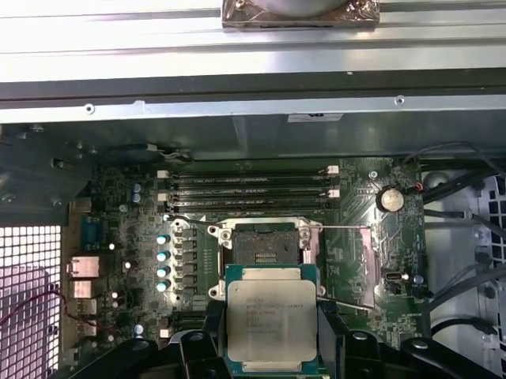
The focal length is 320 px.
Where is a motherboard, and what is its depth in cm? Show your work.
Position in the image: (164, 229)
Edges: (78, 251), (424, 252)
Apparent span = √((424 − 78)² + (252 − 251)²) = 346 px
Actual span ≈ 30.5 cm
Distance = focal length × actual span / apparent span = 320 × 30.5 / 346 = 28.2 cm
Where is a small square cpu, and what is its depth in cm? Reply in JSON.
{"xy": [271, 300], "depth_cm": 15.1}
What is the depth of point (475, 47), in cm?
31.1
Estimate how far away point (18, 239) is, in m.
0.205
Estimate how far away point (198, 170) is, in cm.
28.7
